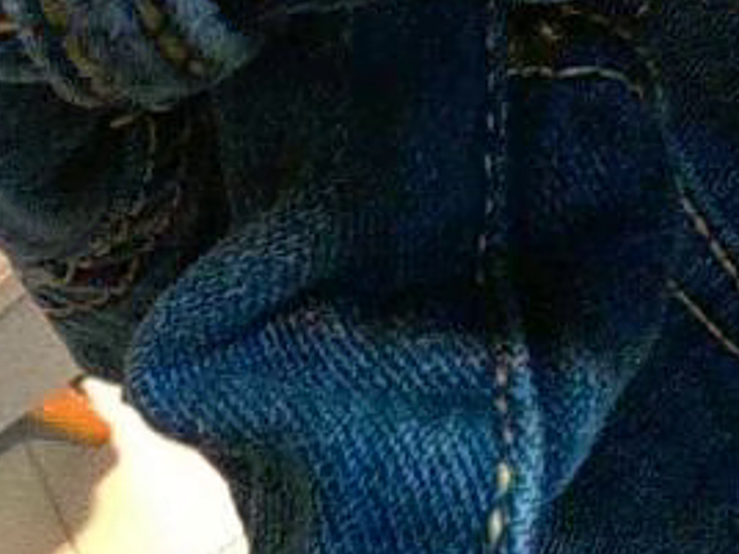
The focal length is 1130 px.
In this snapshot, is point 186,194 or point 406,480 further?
point 186,194

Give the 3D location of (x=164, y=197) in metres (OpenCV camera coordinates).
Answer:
(-0.018, -0.007, 0.099)

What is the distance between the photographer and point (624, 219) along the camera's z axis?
0.083 metres

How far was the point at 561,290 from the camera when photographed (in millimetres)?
81

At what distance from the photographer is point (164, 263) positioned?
10.4cm

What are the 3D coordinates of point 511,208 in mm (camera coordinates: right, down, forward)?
(9, -5, 80)

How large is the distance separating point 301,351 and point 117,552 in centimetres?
110.9

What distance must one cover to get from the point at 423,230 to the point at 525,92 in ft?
0.039

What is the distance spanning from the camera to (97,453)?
1.209 m

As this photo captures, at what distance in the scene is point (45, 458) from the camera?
4.026 feet

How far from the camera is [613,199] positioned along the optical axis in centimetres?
8.3

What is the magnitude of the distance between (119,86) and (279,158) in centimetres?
1.4

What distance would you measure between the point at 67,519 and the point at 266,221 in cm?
116.0

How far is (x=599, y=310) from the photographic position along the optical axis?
3.19 inches

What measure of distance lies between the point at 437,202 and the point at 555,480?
0.020 meters

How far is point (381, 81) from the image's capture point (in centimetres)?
7.6

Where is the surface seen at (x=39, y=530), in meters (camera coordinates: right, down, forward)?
(-0.355, 0.275, 1.167)

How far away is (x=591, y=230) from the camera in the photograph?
0.083m
